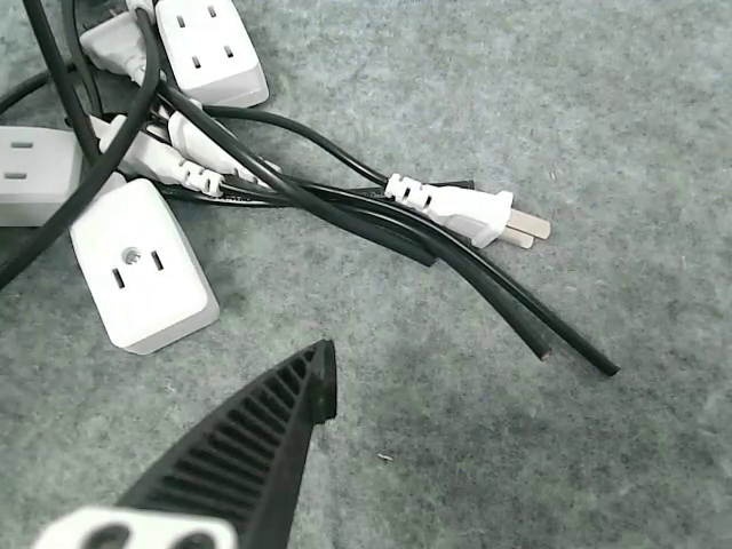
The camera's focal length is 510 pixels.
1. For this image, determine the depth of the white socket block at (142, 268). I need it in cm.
15.3 centimeters
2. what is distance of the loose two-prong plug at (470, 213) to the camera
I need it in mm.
166 millimeters
